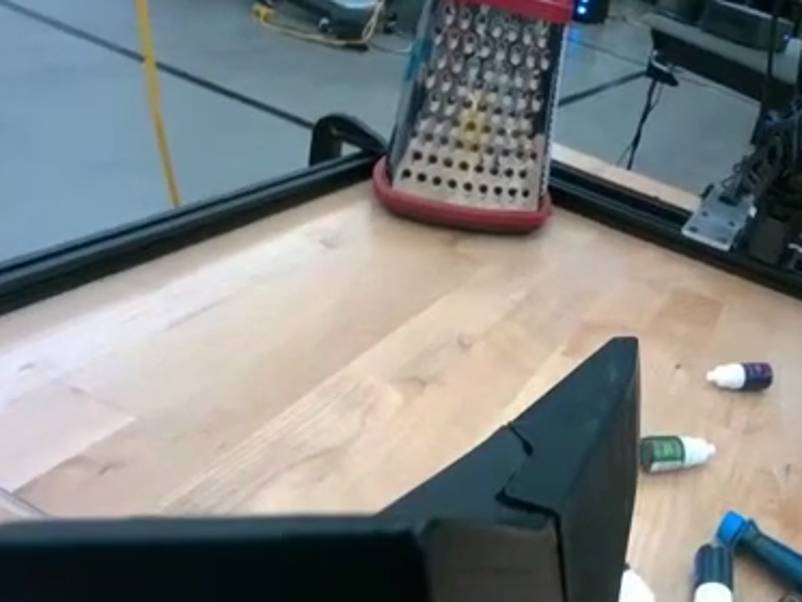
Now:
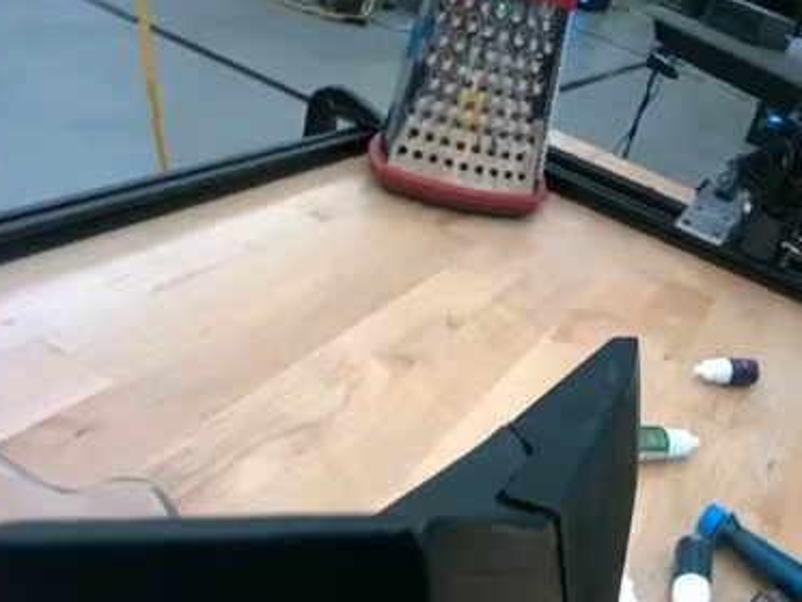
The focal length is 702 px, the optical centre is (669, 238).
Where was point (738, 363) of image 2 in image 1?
[751, 368]
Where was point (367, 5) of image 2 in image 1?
[367, 30]
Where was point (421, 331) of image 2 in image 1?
[433, 352]
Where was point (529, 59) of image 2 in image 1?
[526, 76]
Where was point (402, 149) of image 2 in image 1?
[406, 173]
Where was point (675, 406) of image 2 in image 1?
[689, 414]
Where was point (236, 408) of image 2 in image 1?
[253, 440]
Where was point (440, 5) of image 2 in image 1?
[437, 28]
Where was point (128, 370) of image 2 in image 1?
[146, 407]
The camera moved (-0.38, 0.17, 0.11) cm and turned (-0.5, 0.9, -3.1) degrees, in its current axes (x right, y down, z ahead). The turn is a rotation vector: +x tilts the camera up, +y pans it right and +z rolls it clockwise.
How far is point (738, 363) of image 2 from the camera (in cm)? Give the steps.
Same point in image 1: (751, 368)
Lens distortion: small
Without the rotation = (751, 368) rotated by (0.5, -0.9, 3.1) degrees = (733, 365)
Shift in x = 733 - 738 = -5 px, too small to triangulate
Depth by eye: about 50.6 cm
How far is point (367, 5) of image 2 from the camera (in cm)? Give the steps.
Same point in image 1: (367, 30)
Lens distortion: small
Without the rotation = (367, 30) rotated by (0.5, -0.9, 3.1) degrees = (365, 5)
Shift in x = 365 - 367 = -2 px, too small to triangulate
Depth by eye: about 409.8 cm
